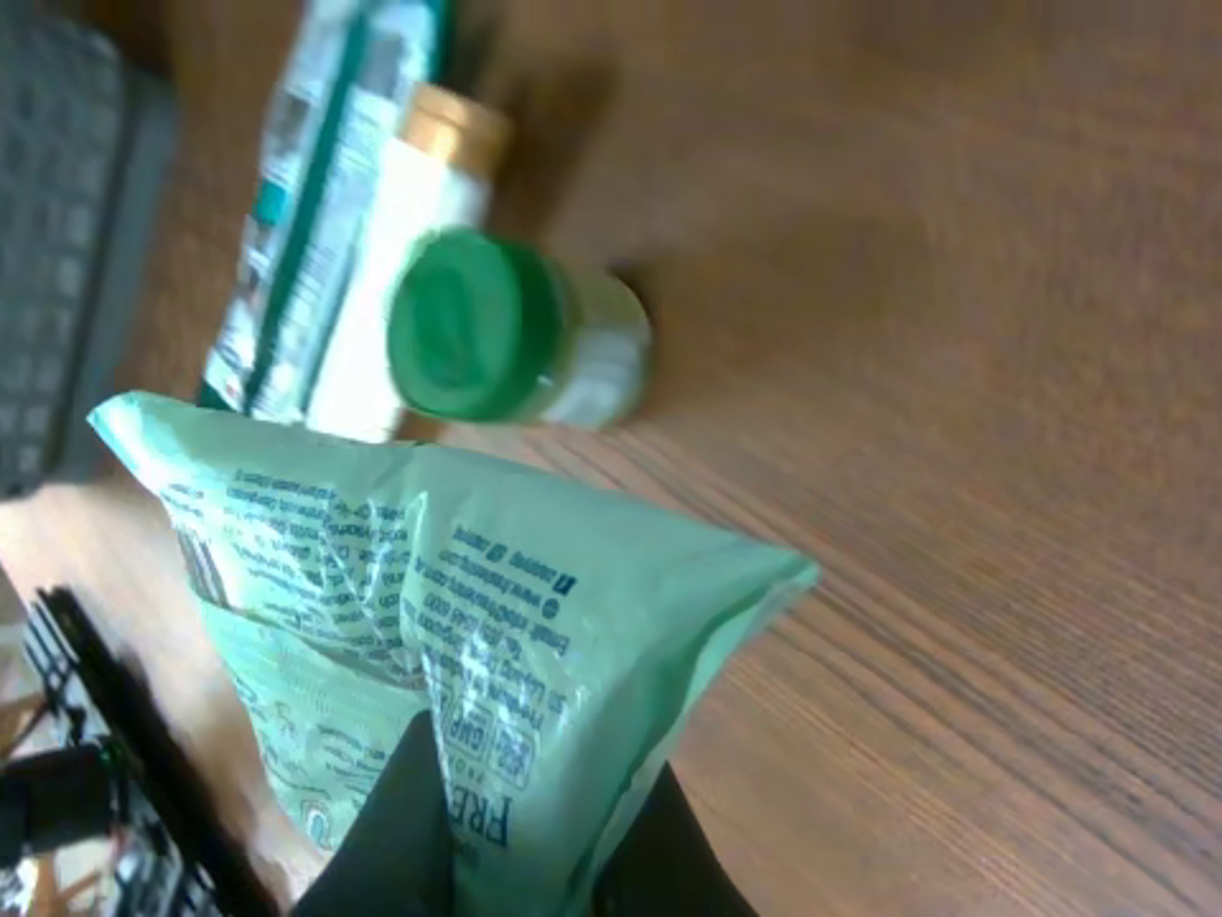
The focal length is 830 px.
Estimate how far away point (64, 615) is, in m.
0.655
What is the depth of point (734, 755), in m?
0.299
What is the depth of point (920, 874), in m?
0.257
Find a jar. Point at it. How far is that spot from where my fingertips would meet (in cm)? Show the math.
Where the fingertips would meet: at (512, 759), depth ≈ 9.5 cm
Jar: at (518, 332), depth ≈ 26.5 cm
Ahead = object depth - fingertip depth = 26.5 - 9.5 = 17.0 cm
Right of the fingertips ≈ 0.1 cm
Down from the fingertips ≈ -7.4 cm
Straight-line distance = √(ahead² + right² + down²) = √(17.0² + 0.1² + (-7.4)²) = 18.5 cm
